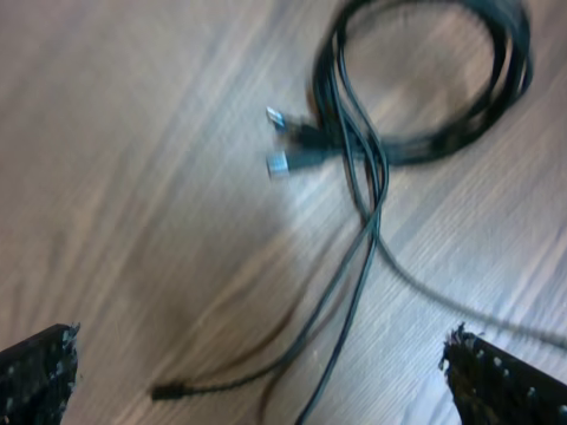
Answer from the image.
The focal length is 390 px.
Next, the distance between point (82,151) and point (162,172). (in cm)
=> The segment joining point (82,151) and point (162,172) has a length of 6.1 centimeters.
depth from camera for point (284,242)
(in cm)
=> The distance from the camera to point (284,242) is 28.4 centimeters.
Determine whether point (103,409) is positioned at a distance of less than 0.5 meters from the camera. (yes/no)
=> Yes.
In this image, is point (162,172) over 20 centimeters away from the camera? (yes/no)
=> Yes.
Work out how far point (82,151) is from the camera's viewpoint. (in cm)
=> In camera coordinates, point (82,151) has a depth of 27.5 centimeters.
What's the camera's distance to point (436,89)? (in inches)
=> The z-distance from the camera to point (436,89) is 11.2 inches.
